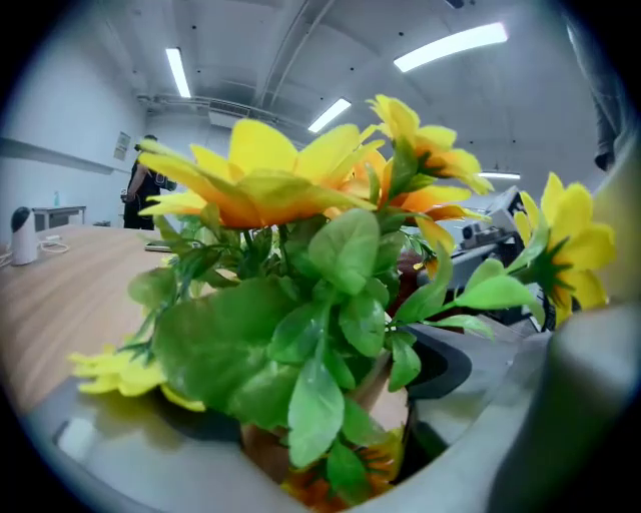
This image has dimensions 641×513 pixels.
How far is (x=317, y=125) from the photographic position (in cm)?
248.5

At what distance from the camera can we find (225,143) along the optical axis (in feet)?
9.54

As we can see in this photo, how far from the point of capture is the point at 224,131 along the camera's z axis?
2.80 meters

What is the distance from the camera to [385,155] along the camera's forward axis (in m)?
4.34
